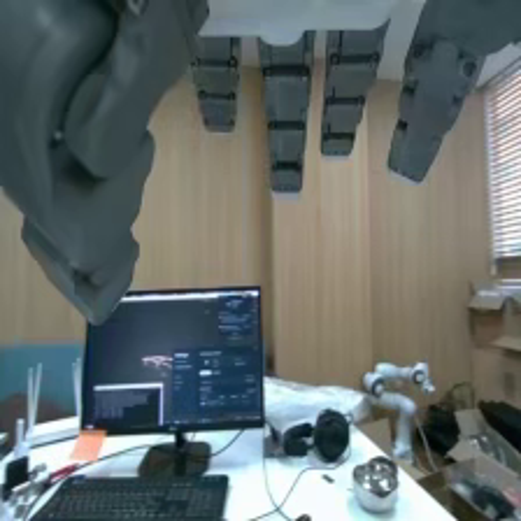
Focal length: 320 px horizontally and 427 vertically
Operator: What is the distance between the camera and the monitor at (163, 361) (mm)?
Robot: Roughly 983 mm
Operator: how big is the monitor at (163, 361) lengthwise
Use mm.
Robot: Roughly 550 mm
